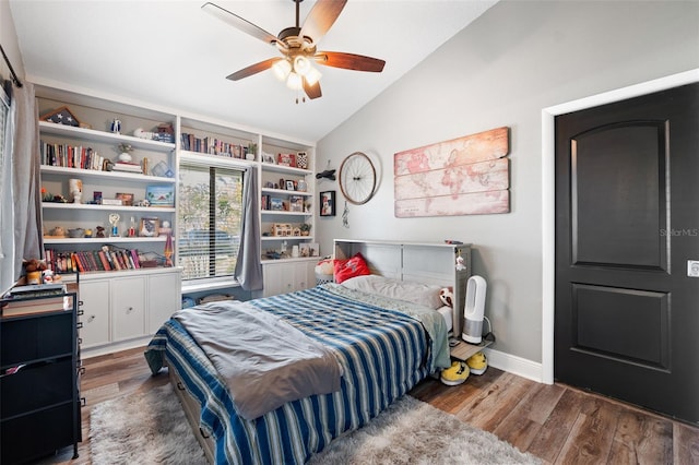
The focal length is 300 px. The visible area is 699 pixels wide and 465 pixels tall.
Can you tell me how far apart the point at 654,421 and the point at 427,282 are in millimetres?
1831

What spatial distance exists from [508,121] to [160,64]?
3.25 m

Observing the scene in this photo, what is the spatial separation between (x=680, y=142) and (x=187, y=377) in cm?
340

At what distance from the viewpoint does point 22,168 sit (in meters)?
2.02

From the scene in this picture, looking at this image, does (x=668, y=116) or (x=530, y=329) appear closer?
(x=668, y=116)

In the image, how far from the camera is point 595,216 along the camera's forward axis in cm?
227

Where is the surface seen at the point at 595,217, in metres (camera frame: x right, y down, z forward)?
(1.88, -0.11, 2.27)

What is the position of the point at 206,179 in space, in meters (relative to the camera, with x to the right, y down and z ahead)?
(-1.95, -0.73, 4.08)

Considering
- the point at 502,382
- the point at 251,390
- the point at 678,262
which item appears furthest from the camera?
the point at 502,382

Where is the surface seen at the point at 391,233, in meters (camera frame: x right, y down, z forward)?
(0.52, 0.01, 3.65)

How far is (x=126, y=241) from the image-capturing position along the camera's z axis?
3268mm

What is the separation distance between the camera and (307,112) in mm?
3941

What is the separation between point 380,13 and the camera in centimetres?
261

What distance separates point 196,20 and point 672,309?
4080mm

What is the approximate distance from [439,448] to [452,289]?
4.47 feet

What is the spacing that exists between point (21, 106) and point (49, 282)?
1224 millimetres

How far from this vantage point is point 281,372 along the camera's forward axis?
4.75ft

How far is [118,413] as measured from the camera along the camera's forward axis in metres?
1.99

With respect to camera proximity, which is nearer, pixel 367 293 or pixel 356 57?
pixel 356 57

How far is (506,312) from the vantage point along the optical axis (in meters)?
2.67

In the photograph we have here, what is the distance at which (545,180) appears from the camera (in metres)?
2.44

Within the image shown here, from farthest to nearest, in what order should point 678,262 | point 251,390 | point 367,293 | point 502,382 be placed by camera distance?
1. point 367,293
2. point 502,382
3. point 678,262
4. point 251,390

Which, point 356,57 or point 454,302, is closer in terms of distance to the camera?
point 356,57
